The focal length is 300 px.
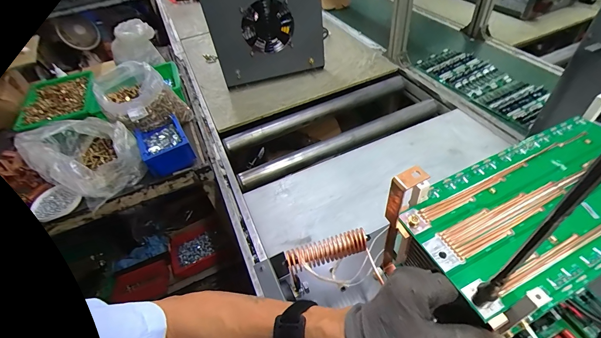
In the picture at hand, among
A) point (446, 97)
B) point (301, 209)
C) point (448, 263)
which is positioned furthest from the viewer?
point (446, 97)

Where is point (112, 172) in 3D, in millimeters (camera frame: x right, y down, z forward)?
(-428, 9, 707)

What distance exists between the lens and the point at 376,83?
95.3cm

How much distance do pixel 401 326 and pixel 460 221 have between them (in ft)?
0.374

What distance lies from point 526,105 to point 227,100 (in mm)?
820

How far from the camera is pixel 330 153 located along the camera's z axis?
0.789m

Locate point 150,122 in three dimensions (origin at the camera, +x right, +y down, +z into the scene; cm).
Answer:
(-36.6, -11.4, 75.1)

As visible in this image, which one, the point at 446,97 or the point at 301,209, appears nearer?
the point at 301,209

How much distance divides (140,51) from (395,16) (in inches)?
30.37

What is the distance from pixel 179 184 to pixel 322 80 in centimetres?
53.3

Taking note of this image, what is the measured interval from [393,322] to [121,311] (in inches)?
11.06

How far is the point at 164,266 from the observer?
96.8cm

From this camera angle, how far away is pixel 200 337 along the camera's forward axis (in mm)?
356

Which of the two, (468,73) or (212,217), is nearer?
(468,73)

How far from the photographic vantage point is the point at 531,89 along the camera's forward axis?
2.633ft

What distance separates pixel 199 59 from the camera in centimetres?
110.6

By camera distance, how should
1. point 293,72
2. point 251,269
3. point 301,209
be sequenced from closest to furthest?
1. point 251,269
2. point 301,209
3. point 293,72

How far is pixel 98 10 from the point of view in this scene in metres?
1.654

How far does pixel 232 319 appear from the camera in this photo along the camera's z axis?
353 millimetres

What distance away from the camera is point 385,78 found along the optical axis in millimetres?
963

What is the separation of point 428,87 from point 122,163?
842 millimetres

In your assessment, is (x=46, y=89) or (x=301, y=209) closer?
(x=301, y=209)

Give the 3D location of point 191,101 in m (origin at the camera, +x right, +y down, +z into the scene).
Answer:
(-0.329, -0.205, 0.929)
